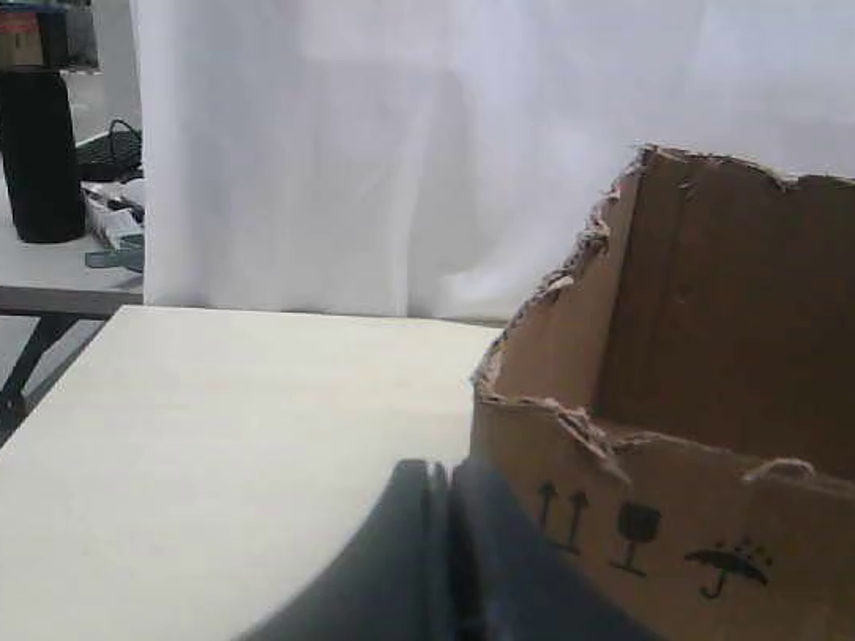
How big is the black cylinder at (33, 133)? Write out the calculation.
True size: about 18.2 cm
Endpoints: (25, 73), (50, 241)
Apparent size = sqrt((50 - 25)^2 + (241 - 73)^2) = 170 px
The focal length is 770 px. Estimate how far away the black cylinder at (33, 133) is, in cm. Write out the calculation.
Depth = focal length * true size / apparent size = 770 * 18.2 / 170 = 82.4 cm
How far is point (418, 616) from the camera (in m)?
0.073
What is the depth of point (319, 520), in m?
0.460
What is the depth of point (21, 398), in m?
1.035
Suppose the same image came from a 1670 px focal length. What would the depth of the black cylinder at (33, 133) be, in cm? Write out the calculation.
Depth = focal length * true size / apparent size = 1670 * 18.2 / 170 = 178.8 cm
